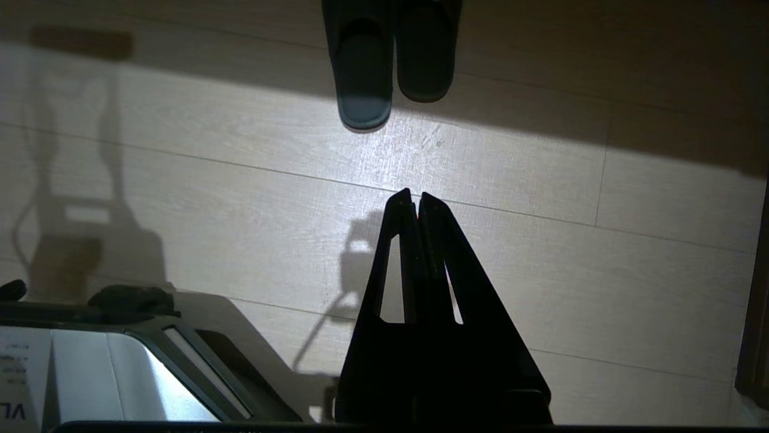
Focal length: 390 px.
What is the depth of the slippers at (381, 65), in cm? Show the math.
True span ≈ 18.1 cm
Endpoints: (331, 65), (455, 65)
Apparent span = 455 - 331 = 124 px
Distance = focal length * true span / apparent span = 390 * 18.1 / 124 = 56.9 cm
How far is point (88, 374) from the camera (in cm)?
32.4
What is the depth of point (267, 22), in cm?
58.9
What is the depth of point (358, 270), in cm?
57.3
